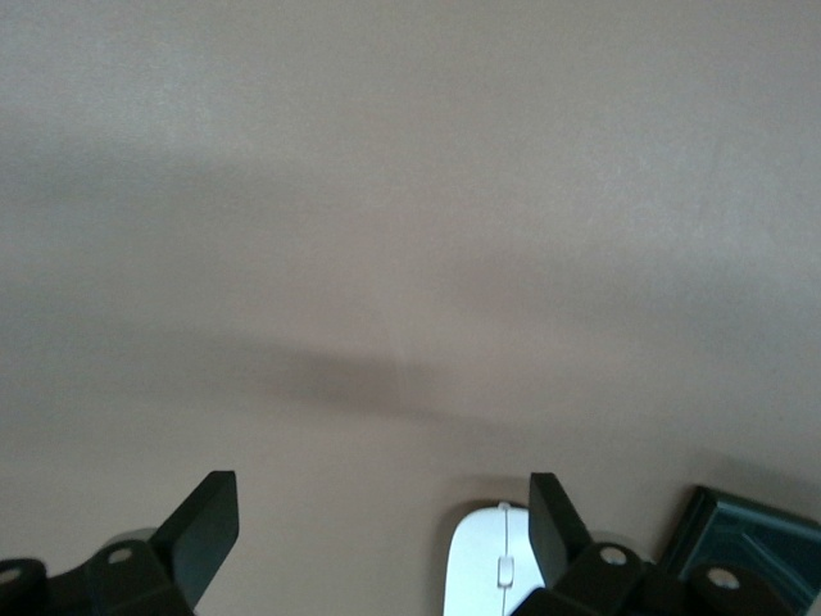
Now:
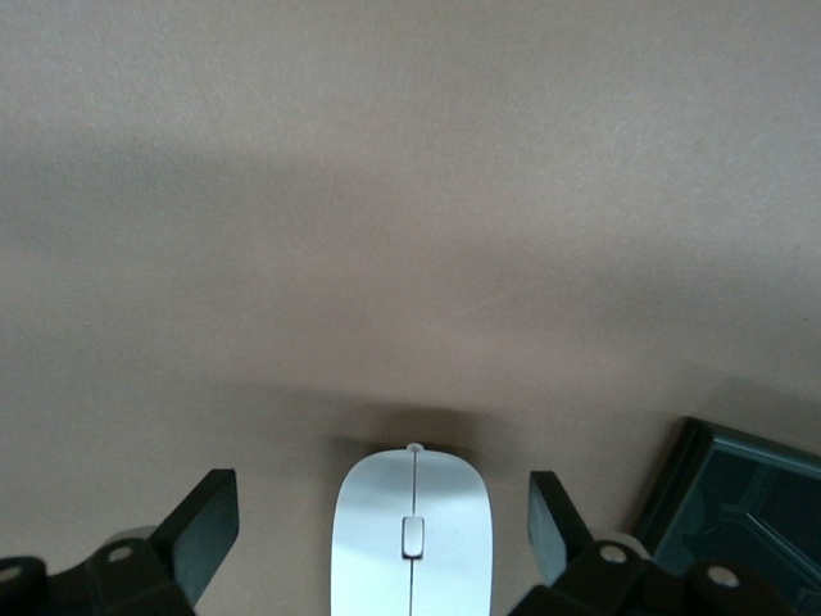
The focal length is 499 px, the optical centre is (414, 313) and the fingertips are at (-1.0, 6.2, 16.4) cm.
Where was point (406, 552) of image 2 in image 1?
[500, 582]
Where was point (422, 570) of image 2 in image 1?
[511, 595]
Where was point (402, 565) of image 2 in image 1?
[497, 591]
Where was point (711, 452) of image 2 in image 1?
[716, 511]
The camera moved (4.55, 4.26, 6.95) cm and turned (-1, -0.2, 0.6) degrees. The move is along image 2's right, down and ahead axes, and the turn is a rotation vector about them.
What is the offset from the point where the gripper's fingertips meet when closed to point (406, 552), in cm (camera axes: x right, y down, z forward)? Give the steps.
In image 1: (500, 582)
Lens distortion: small
With the camera's turn undone = (500, 582) rotated by (1, 0.2, -0.6) degrees = (504, 570)
Shift in x = 504 − 406 = 98 px
Pixels from centre = 504 − 414 = 90 px
Depth = (focal length × move right − pixels from centre × move ahead) / shift = (499 × 4.55 − 90 × 6.95) / 98 = (2270.45 − 625.5) / 98 = 1644.95 / 98 = 16.8 cm
Right of the camera = (x − centre x) × depth / focal length = (406 − 414) × 16.8 / 499 = -0.3 cm
Down from the camera = (y − centre y) × depth / focal length = (552 − 313) × 16.8 / 499 = 8.0 cm
Offset = (right, down, depth) − fingertips = (-0.3, 8.0, 16.8) − (-1.0, 6.2, 16.4) = (0.7, 1.8, 0.4) cm
Is that point where the fingertips would close? no
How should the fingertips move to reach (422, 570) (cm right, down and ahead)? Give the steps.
In image 1: (511, 595)
Lens distortion: small
With the camera's turn undone = (511, 595) rotated by (1, 0.2, -0.6) degrees = (515, 583)
Shift in x = 515 − 422 = 93 px
Pixels from centre = 515 − 414 = 101 px
Depth = (focal length × move right − pixels from centre × move ahead) / shift = (499 × 4.55 − 101 × 6.95) / 93 = (2270.45 − 701.95) / 93 = 1568.5 / 93 = 16.9 cm
Right of the camera = (x − centre x) × depth / focal length = (422 − 414) × 16.9 / 499 = 0.3 cm
Down from the camera = (y − centre y) × depth / focal length = (570 − 313) × 16.9 / 499 = 8.7 cm
Offset = (right, down, depth) − fingertips = (0.3, 8.7, 16.9) − (-1.0, 6.2, 16.4) = (1.3, 2.5, 0.5) cm
Is that point where the fingertips would close? no
